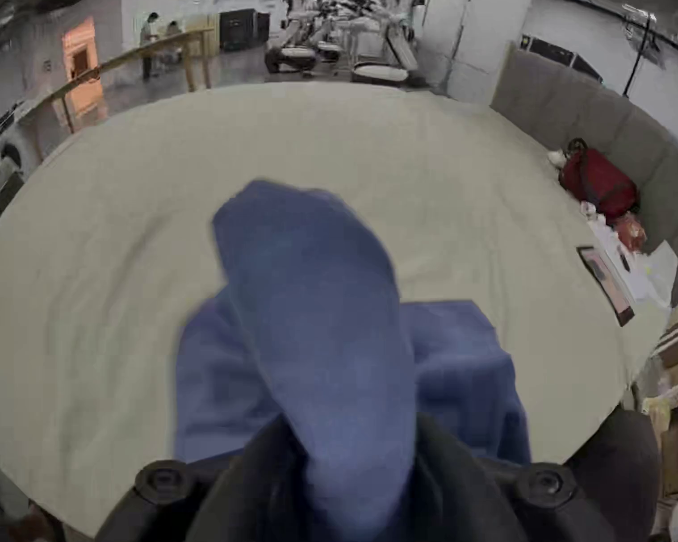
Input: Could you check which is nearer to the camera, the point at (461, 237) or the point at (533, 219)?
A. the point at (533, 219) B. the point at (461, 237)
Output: B.
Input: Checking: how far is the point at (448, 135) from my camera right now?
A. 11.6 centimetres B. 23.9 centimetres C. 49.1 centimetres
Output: C.
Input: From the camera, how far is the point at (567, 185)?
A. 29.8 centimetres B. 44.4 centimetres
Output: B.
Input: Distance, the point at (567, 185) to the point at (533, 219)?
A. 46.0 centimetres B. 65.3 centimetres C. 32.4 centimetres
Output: C.
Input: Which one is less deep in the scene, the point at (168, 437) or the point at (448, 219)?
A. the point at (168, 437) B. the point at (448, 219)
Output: A.
